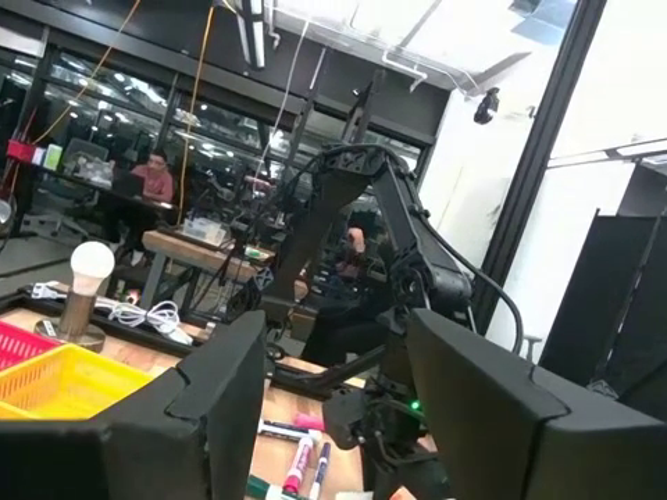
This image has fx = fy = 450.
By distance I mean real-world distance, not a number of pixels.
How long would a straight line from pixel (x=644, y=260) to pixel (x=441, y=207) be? ~185.9 centimeters
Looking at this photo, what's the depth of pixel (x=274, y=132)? Looks like 422.0 centimeters.
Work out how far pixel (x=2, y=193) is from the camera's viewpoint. Estimated at 344.5 centimeters.
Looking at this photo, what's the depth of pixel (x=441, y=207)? 423.6 centimeters or so.
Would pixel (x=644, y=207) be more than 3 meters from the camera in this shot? yes
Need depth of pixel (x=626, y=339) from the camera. Depth: 252.4 centimeters.
